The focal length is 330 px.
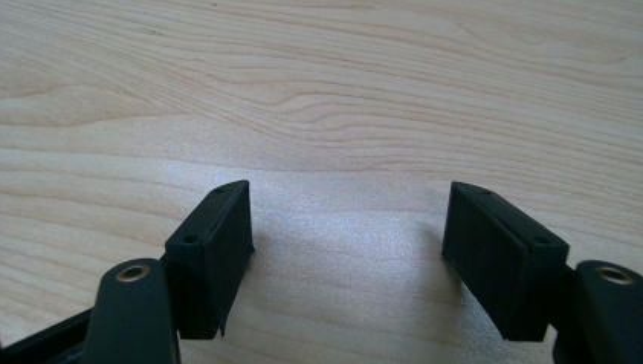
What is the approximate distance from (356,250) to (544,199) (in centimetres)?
6.9

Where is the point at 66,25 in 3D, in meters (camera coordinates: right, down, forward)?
(-0.126, -0.078, 0.163)

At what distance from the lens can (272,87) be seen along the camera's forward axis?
5.55 inches

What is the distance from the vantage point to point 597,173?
0.120 meters

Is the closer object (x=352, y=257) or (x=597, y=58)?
(x=352, y=257)

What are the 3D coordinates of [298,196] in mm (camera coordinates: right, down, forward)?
(-8, 5, 115)

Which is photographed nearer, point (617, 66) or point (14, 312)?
point (14, 312)

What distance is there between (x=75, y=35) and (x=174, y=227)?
12.2 cm

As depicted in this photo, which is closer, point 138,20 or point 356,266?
point 356,266

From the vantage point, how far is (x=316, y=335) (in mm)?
92

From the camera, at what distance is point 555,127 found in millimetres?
131

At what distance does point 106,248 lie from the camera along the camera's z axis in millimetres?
105

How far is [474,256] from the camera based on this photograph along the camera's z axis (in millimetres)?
64

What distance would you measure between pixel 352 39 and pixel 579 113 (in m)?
0.102

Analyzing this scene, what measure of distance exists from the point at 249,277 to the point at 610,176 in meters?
0.131

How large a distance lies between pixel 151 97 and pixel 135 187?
44 millimetres

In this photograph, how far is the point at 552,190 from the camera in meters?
0.116

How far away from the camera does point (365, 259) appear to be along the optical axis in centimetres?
10.4

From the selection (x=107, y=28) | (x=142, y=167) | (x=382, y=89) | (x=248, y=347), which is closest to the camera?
(x=248, y=347)

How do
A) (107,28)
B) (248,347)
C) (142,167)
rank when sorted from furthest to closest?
(107,28) → (142,167) → (248,347)

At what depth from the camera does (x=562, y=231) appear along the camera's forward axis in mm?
108

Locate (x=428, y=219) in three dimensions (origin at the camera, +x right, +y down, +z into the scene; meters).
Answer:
(0.036, 0.012, 0.111)

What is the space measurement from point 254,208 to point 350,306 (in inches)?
1.75
